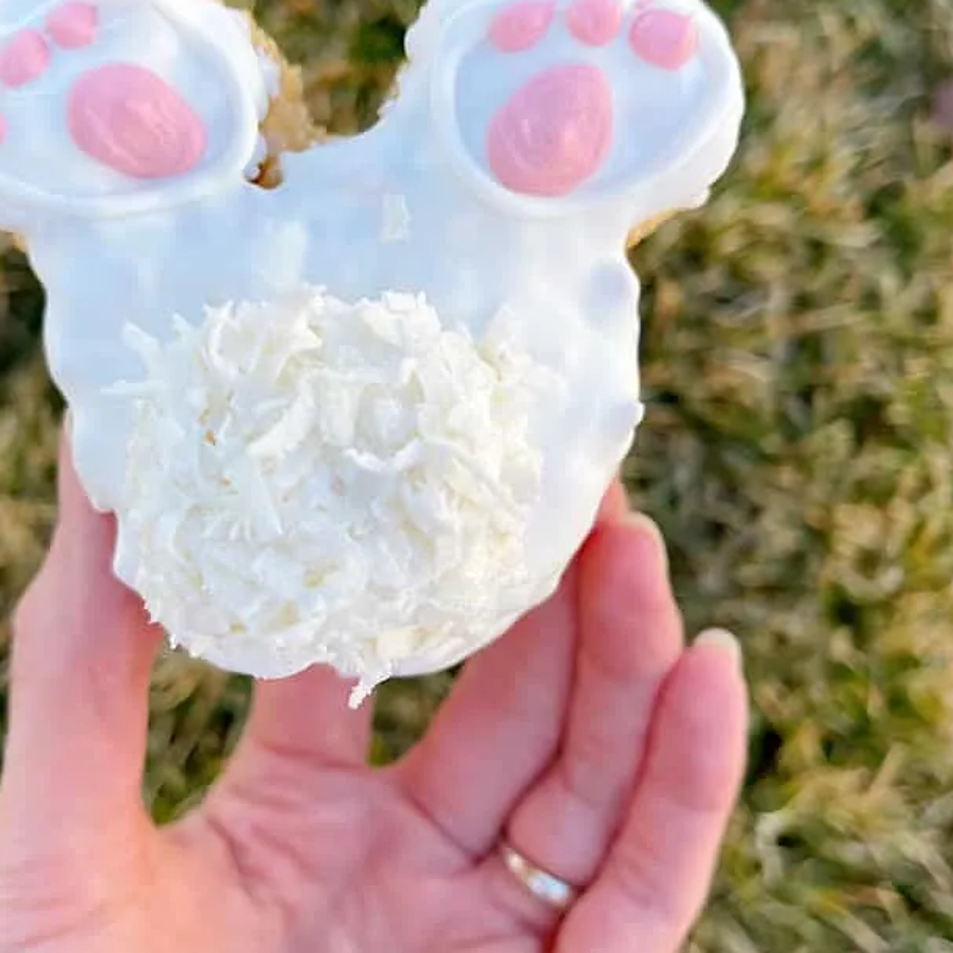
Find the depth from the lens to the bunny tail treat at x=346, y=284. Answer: roughly 0.298 m
